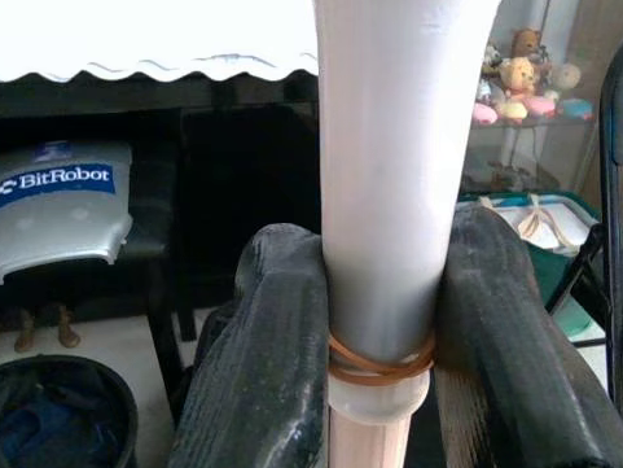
Question: How far from the camera would you say the spot at x=582, y=276 is?
Answer: 0.736 m

Question: Next, the distance between the spot at x=527, y=43 and the spot at x=456, y=151.
Answer: 1.343 m

Question: closest to cam between the spot at x=215, y=31 and the spot at x=574, y=108?
Answer: the spot at x=215, y=31

Question: distance camera the spot at x=527, y=43
Answer: 1.232 m

Question: Out of the spot at x=38, y=345 and the spot at x=456, y=151, which one is the farther away?
Answer: the spot at x=38, y=345

Question: depth from camera for the spot at x=460, y=33
Answer: 0.061 m

Question: need distance the spot at x=215, y=31 to the spot at x=38, y=345
Answer: 0.793 m

